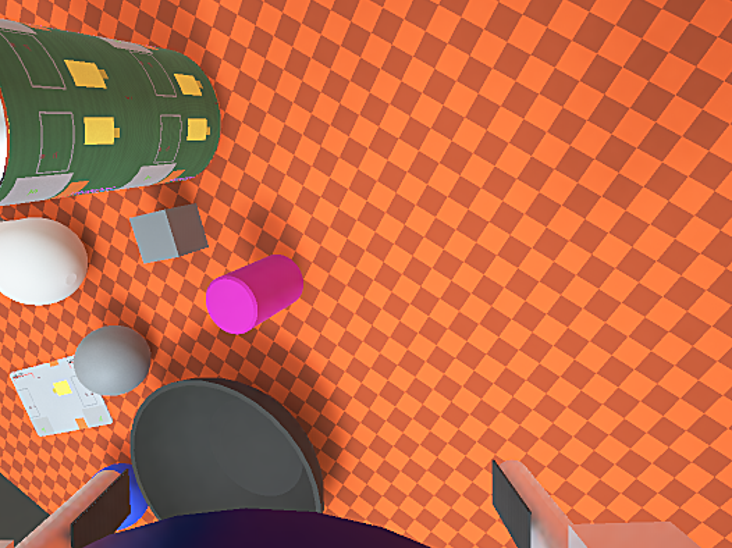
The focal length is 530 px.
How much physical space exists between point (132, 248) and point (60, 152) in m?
0.136

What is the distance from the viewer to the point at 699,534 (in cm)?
24.0

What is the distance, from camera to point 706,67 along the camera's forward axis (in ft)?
0.645

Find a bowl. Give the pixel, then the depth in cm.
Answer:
[221, 451], 33.1 cm

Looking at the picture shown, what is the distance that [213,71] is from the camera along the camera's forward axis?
0.885 feet

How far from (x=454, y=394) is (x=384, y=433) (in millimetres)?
48

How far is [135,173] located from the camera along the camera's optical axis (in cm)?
23.4

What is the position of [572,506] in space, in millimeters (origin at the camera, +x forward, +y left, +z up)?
(259, -102, -116)

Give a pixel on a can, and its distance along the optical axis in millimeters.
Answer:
[52, 113], 183 millimeters

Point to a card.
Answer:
[59, 398]

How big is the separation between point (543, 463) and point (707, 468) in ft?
0.227

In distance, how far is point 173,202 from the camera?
30.0 centimetres

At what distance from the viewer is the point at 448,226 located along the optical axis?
246mm

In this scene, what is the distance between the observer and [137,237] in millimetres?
283

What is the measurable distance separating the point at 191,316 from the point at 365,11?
0.634 feet

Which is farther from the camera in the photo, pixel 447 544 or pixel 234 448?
pixel 234 448

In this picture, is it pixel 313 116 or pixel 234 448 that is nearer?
pixel 313 116

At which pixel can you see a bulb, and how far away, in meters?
(24, 255), 0.290 meters

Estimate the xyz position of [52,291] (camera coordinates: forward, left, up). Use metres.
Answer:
(0.302, 0.180, -0.010)

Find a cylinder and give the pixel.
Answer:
(253, 292)

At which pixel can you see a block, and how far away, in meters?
(169,232), 0.274 meters

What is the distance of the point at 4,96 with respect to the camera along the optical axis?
0.551 feet

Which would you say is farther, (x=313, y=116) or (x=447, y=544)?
(x=447, y=544)
